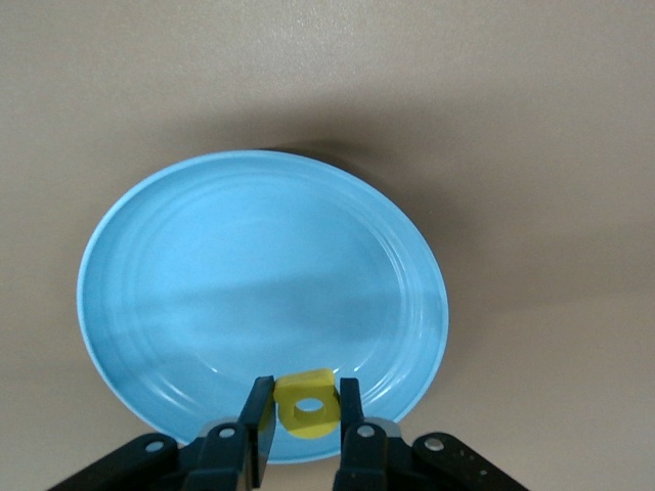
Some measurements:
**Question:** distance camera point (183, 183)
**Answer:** 0.190 meters

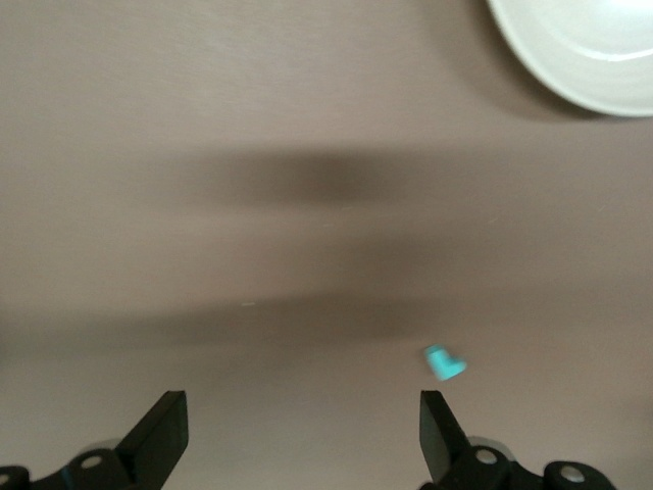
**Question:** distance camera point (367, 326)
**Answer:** 0.260 meters

